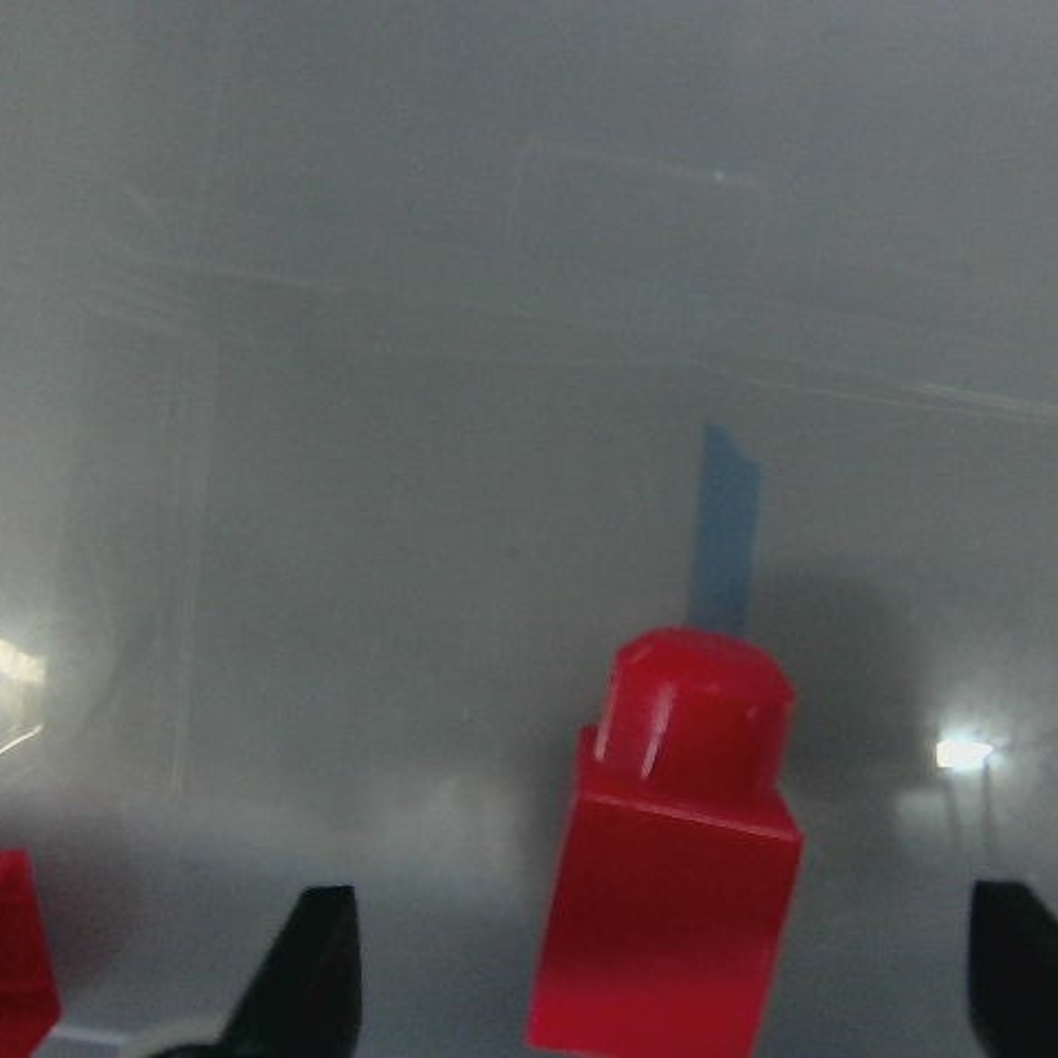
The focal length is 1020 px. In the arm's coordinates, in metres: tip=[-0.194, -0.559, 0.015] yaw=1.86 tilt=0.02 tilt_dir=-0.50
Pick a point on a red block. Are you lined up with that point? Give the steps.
Red block: pixel (679, 860)
Going straight down, the gripper lands at: (668, 899)
Error right in the picture ≈ 0.001 m
Error up in the picture ≈ 0.016 m
Picture right, in the arm's axes = (cos(yaw), sin(yaw)) = (cos(1.86), sin(1.86)) = (-0.285, 0.958)
Picture up, in the arm's axes = (-sin(yaw), cos(yaw)) = (-0.958, -0.285)
Move = error right × picture right + error up × picture up = 0.001 × (-0.285, 0.958) + 0.016 × (-0.958, -0.285) = (-0.016, -0.004) m
New position = tip + move = (-0.194, -0.559) + (-0.016, -0.004) = (-0.210, -0.563) m
Distance to move = √((-0.016)² + (-0.004)²) = 0.016 m
Lined up (within 0.02 m)? 0.016 < 0.02, so yes
